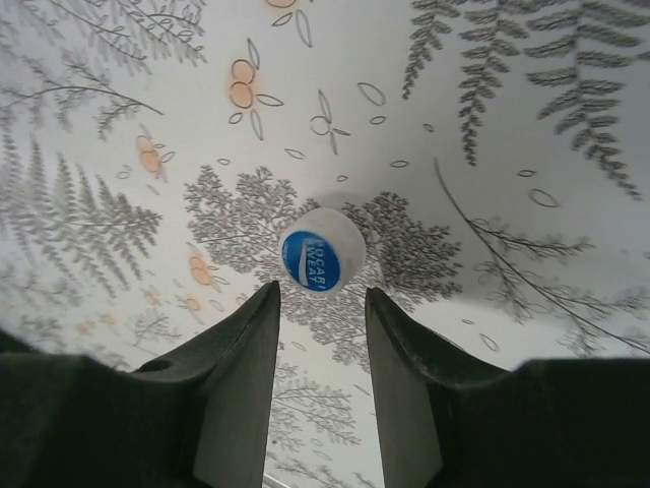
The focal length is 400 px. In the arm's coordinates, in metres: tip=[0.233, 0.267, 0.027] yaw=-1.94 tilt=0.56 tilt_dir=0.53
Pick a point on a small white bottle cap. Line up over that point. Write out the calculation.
Small white bottle cap: at (322, 251)
Going straight down, the gripper lands at: (340, 272)
Error right in the picture ≈ 0.002 m
Error up in the picture ≈ 0.021 m
Picture right, in the arm's axes = (cos(yaw), sin(yaw)) = (cos(-1.94), sin(-1.94)) = (-0.361, -0.933)
Picture up, in the arm's axes = (-sin(yaw), cos(yaw)) = (0.933, -0.361)
Move = error right · picture right + error up · picture up = 0.002 · (-0.361, -0.933) + 0.021 · (0.933, -0.361) = (0.019, -0.009) m
Target = tip + move = (0.233, 0.267) + (0.019, -0.009) = (0.252, 0.258) m
Distance to move = √(0.019² + (-0.009)²) = 0.021 m
Lined up before moving (within 0.02 m)? 0.021 ≥ 0.02, so no
